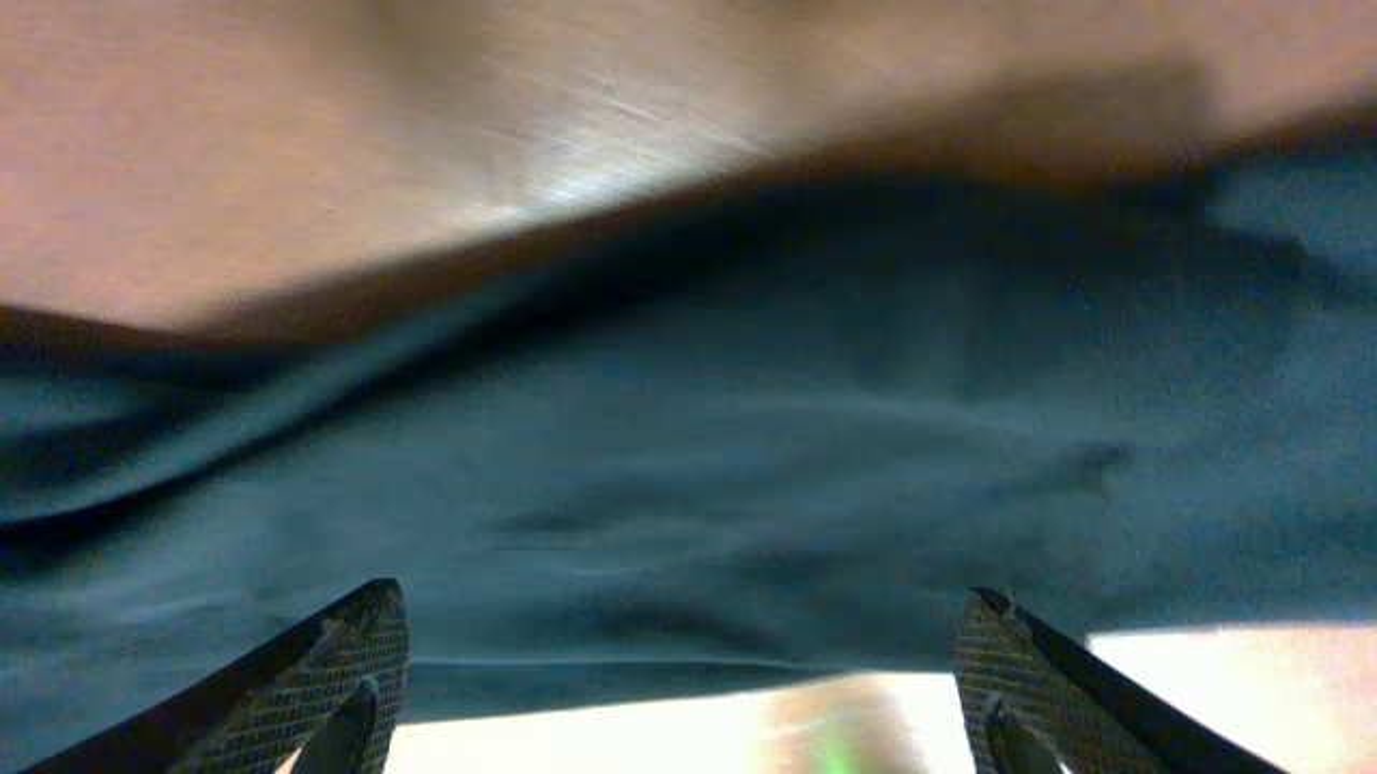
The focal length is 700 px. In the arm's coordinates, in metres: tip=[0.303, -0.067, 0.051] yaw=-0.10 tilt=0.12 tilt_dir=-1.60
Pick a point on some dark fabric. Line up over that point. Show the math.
Dark fabric: pixel (876, 394)
Going straight down, the gripper lands at: (681, 408)
Gap right in the picture ~ 0.039 m
Gap up in the picture ~ 0.006 m
Picture right, in the arm's axes = (cos(yaw), sin(yaw)) = (cos(-0.10), sin(-0.10)) = (0.995, -0.100)
Picture up, in the arm's axes = (-sin(yaw), cos(yaw)) = (0.100, 0.995)
Move = gap right * picture right + gap up * picture up = 0.039 * (0.995, -0.100) + 0.006 * (0.100, 0.995) = (0.039, 0.002) m
New position = tip + move = (0.303, -0.067) + (0.039, 0.002) = (0.342, -0.065) m
Distance to move = sqrt(0.039**2 + 0.002**2) = 0.039 m
Lined up before the move (within 0.02 m)? 0.039 >= 0.02, so no
